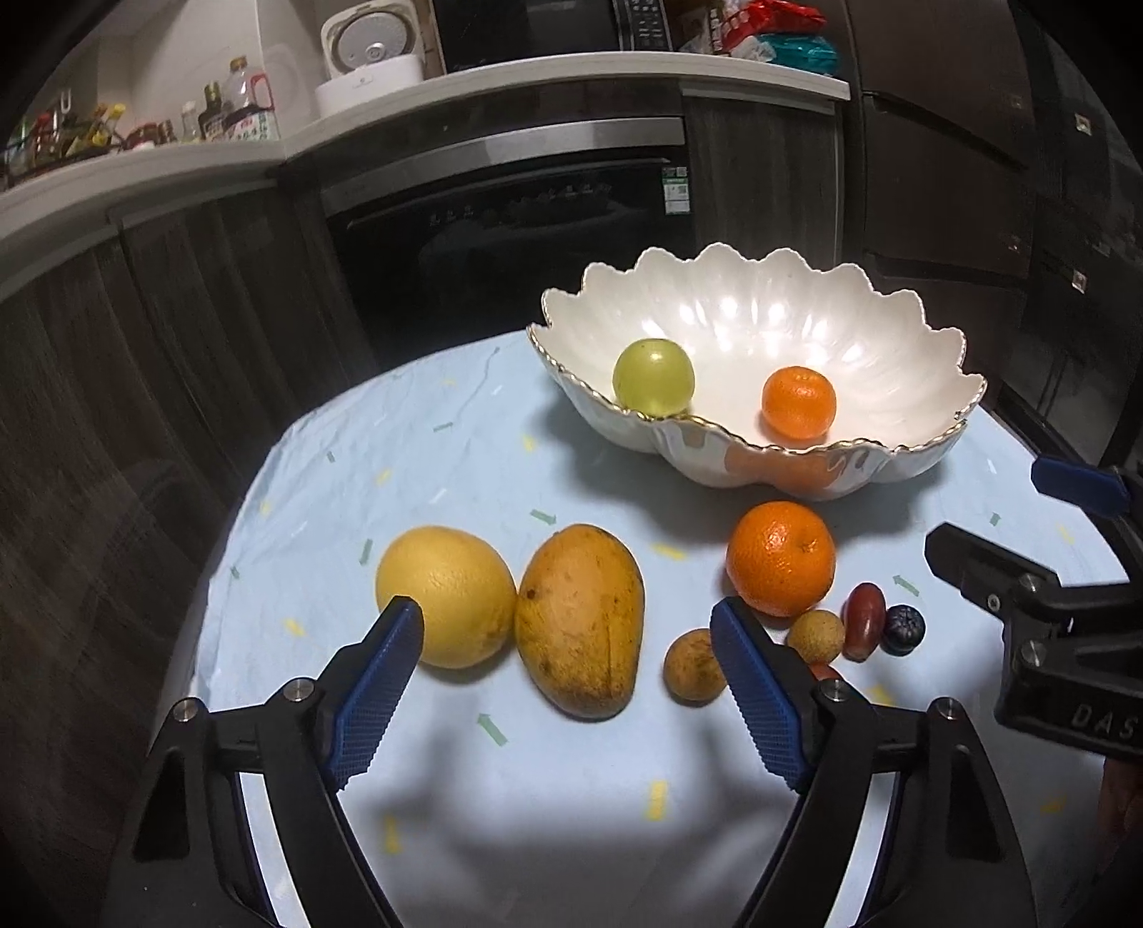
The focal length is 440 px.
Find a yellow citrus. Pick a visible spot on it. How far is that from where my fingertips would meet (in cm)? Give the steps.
Where the fingertips would meet: at (565, 598), depth ≈ 13.1 cm
Yellow citrus: at (447, 596), depth ≈ 14.1 cm
Ahead = object depth − fingertip depth = 14.1 − 13.1 = 1.0 cm
Right of the fingertips ≈ -4.0 cm
Down from the fingertips ≈ 0.3 cm
Distance = √(ahead² + right² + down²) = √(1.0² + (-4.0)² + 0.3²) = 4.1 cm
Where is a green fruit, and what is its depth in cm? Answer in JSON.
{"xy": [652, 377], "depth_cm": 22.7}
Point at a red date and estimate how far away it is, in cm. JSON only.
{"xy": [865, 619], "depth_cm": 13.8}
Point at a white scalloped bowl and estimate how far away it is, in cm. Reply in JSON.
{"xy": [892, 335], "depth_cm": 24.5}
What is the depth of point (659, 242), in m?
0.643
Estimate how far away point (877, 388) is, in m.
0.246
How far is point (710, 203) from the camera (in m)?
0.599
